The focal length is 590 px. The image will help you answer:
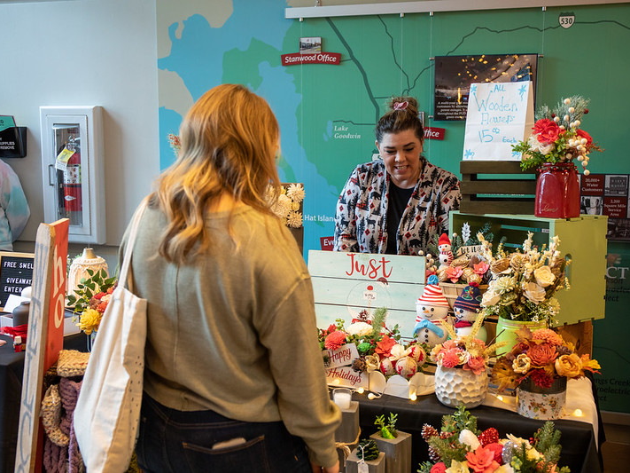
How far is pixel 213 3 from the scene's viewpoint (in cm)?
411

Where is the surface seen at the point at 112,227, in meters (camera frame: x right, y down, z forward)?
(-1.58, -0.07, 4.60)

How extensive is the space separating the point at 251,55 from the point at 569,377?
318 centimetres

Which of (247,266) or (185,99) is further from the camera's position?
(185,99)

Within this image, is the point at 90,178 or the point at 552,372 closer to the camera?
the point at 552,372

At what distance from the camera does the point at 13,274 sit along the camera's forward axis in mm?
2791

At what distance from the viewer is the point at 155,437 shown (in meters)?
1.21

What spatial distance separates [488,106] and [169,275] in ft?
4.97

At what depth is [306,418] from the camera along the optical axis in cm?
118

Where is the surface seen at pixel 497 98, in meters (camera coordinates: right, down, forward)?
(0.68, -0.52, 2.18)

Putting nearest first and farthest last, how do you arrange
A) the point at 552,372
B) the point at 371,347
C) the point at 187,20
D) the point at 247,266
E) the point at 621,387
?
the point at 247,266 < the point at 552,372 < the point at 371,347 < the point at 621,387 < the point at 187,20

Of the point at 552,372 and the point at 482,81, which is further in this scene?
the point at 482,81

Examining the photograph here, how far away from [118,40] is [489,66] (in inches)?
107

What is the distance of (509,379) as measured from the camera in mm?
1640

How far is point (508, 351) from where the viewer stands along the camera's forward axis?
1777 millimetres

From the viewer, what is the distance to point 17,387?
2105 millimetres

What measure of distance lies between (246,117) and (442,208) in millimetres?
1650

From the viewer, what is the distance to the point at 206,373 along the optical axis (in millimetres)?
1153

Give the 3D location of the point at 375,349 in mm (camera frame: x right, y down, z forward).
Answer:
(191, 356, 1852)

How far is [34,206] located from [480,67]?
11.7ft

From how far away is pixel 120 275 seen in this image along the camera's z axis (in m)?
1.20

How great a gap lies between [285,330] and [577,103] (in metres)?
1.44

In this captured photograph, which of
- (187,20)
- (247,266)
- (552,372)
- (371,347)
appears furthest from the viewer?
(187,20)
